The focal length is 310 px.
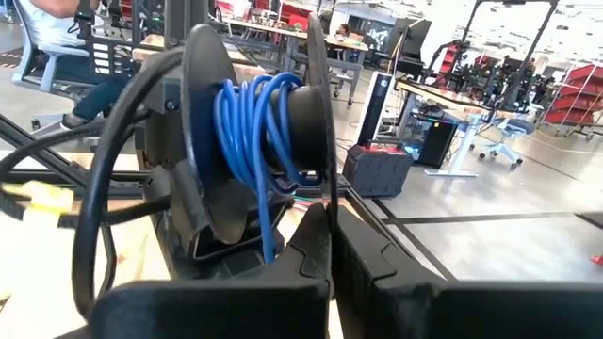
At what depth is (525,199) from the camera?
3.073 meters

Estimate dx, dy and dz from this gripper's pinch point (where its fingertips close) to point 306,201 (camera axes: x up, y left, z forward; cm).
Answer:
(-5.5, -0.1, 54.2)

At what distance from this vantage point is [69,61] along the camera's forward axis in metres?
2.018

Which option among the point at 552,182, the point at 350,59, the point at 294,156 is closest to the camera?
the point at 294,156

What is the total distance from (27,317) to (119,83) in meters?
2.094

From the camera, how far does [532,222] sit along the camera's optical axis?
8.631 ft

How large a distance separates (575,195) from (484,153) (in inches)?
43.17

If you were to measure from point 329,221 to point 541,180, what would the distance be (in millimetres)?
4680

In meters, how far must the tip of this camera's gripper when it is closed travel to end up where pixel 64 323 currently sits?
0.380

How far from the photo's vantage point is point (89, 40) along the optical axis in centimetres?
186.6

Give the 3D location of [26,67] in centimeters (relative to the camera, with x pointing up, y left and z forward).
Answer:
(66.3, 183.5, 200.9)

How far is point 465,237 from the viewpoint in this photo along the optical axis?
2.206m

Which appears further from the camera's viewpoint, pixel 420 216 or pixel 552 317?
pixel 420 216

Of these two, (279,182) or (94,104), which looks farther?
(94,104)

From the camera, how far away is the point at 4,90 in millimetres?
2850

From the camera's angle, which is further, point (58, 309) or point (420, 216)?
point (420, 216)

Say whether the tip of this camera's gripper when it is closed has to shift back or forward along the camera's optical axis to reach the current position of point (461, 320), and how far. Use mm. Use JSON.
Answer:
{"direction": "back", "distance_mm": 75}

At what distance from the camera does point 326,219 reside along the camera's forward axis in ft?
0.294

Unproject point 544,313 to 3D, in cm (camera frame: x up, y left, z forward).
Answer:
(-1.7, -2.7, 3.4)

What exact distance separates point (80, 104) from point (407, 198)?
2.621 meters

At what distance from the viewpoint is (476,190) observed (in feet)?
9.998

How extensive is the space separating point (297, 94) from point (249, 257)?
0.103 meters

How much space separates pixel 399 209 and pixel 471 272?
0.692 meters

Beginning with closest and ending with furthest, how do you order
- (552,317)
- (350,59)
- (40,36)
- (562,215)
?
1. (552,317)
2. (40,36)
3. (562,215)
4. (350,59)

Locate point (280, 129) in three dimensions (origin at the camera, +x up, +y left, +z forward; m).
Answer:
(0.013, 0.008, 0.110)

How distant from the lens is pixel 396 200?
2.532 m

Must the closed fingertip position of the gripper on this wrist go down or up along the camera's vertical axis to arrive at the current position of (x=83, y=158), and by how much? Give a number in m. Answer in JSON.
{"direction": "up", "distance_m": 0.035}
